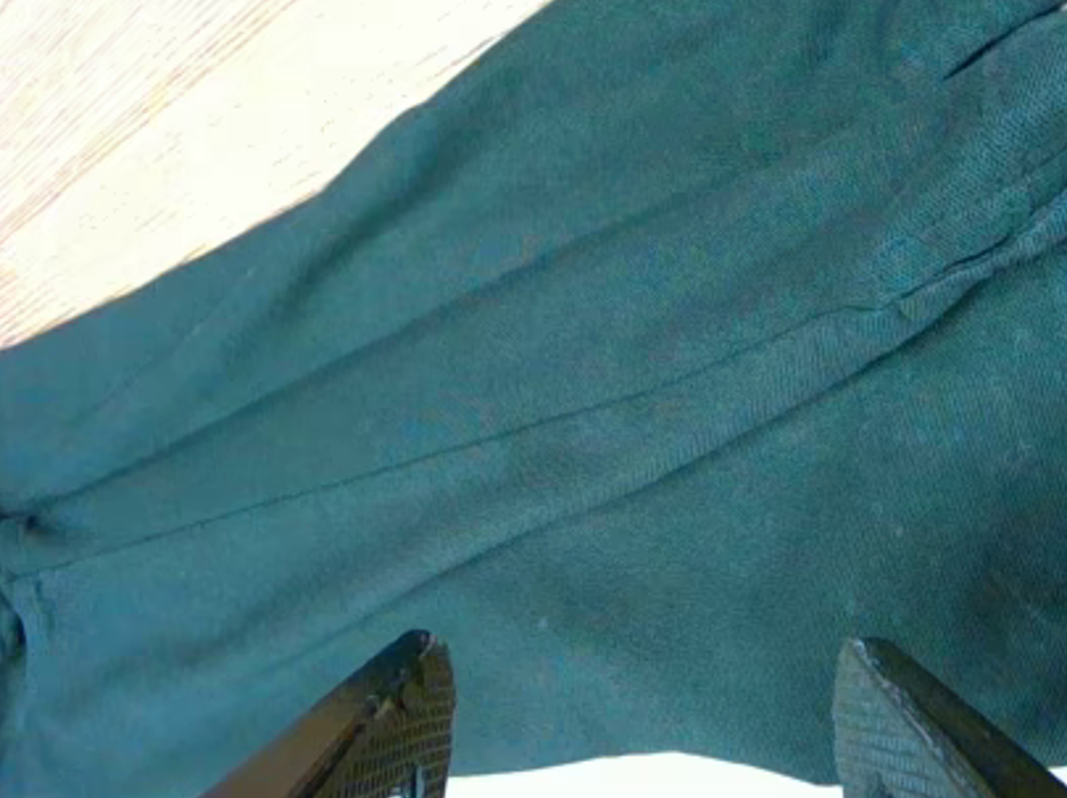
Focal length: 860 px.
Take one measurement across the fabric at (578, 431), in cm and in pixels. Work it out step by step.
True size ≈ 20.8 cm
Endpoints: (552, 7), (599, 754)
Size in the image = √((599 - 552)² + (754 - 7)²) = 748 px
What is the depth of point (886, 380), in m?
0.203
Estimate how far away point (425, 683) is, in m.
0.089
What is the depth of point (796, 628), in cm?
21.5
